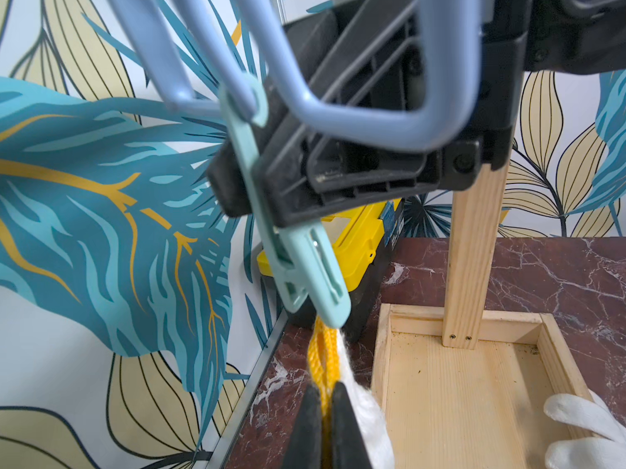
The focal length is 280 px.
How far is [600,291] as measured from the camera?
0.44 meters

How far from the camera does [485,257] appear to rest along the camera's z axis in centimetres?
32.2

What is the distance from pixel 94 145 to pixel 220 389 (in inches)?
13.40

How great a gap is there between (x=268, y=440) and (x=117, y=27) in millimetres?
494

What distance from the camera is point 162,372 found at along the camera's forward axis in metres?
0.34

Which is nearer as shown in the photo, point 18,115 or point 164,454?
point 18,115

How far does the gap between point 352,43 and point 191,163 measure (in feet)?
1.17

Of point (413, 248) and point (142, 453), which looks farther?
point (413, 248)

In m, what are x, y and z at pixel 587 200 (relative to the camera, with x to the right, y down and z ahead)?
(0.582, -0.068, 0.562)

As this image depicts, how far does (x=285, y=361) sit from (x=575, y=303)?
1.587 ft

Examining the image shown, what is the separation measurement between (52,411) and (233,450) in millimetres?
222

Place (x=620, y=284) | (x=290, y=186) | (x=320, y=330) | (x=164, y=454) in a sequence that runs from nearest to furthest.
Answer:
(x=290, y=186)
(x=320, y=330)
(x=164, y=454)
(x=620, y=284)

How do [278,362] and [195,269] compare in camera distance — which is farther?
[278,362]

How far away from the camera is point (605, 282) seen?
45.2 centimetres

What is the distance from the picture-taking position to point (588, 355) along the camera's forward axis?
0.37 m

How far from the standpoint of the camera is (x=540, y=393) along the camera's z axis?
1.124 ft

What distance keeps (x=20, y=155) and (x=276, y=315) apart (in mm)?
440

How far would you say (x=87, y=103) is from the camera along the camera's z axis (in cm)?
27.5

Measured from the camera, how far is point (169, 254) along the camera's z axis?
0.35m

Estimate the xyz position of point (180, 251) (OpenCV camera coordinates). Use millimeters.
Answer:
(-170, 20, 368)

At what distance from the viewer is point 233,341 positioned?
457 millimetres

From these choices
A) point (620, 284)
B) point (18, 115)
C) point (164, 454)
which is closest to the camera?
point (18, 115)

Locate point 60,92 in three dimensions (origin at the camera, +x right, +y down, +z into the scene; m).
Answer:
(-0.222, -0.117, 0.256)
